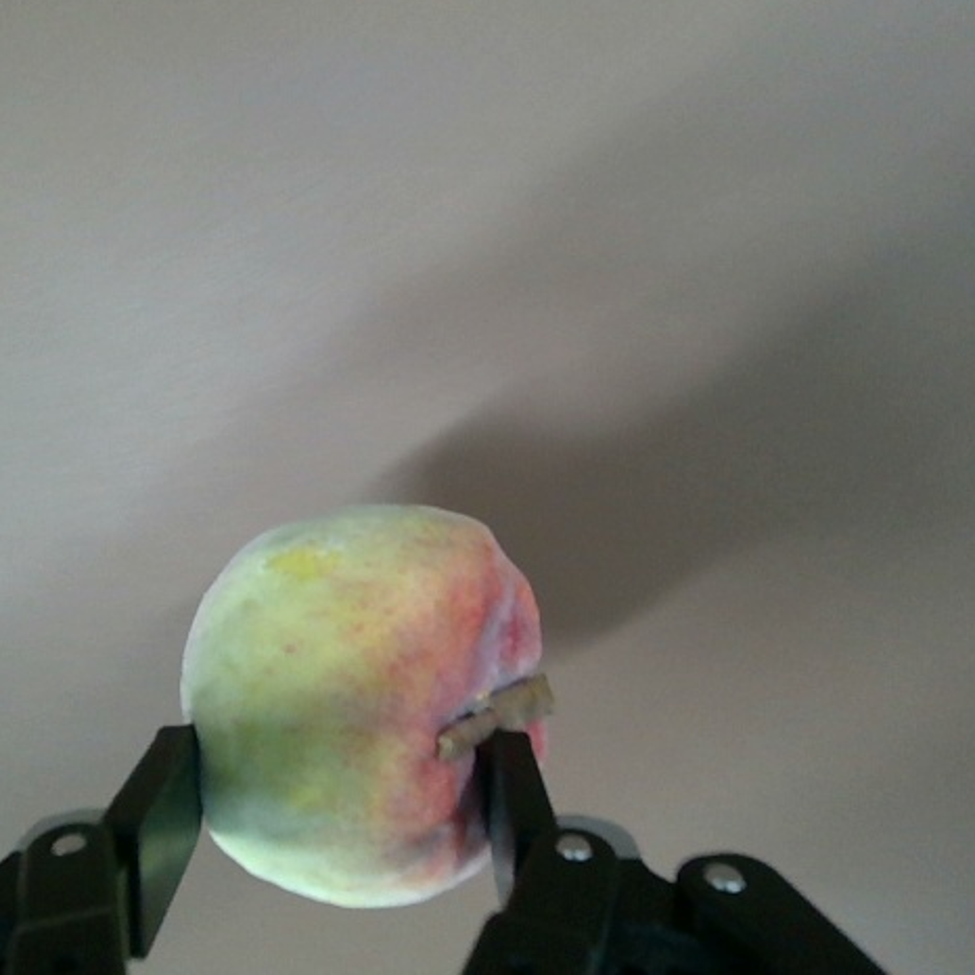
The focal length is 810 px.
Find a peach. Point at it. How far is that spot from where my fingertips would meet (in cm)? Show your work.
Where the fingertips would meet: at (349, 770), depth ≈ 16.4 cm
Peach: at (352, 635), depth ≈ 13.8 cm
Ahead = object depth − fingertip depth = 13.8 − 16.4 = -2.6 cm
Right of the fingertips ≈ 0.2 cm
Down from the fingertips ≈ -3.3 cm
Total distance = √(ahead² + right² + down²) = √((-2.6)² + 0.2² + (-3.3)²) = 4.2 cm
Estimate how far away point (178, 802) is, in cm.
14.1
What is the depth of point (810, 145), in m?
0.217
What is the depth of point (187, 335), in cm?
24.8
